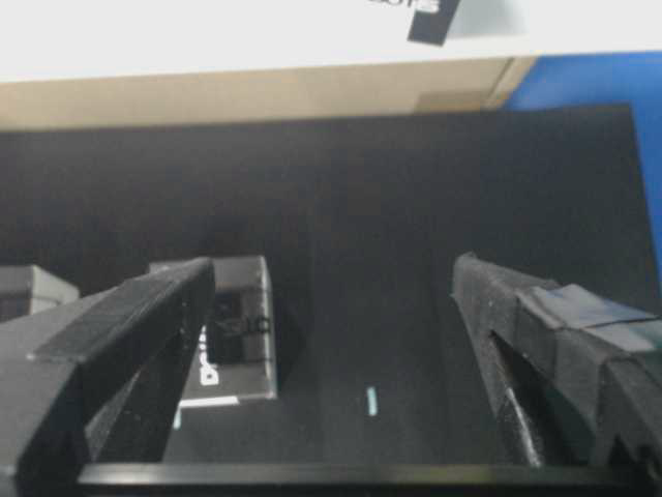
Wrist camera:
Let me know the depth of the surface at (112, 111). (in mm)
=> 345 mm
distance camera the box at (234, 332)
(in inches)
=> 11.1 in
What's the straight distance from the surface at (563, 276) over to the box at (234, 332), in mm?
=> 175 mm
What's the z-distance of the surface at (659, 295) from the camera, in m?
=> 0.346 m
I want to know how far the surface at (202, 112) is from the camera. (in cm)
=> 35.2 cm
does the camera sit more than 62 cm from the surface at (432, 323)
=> nope
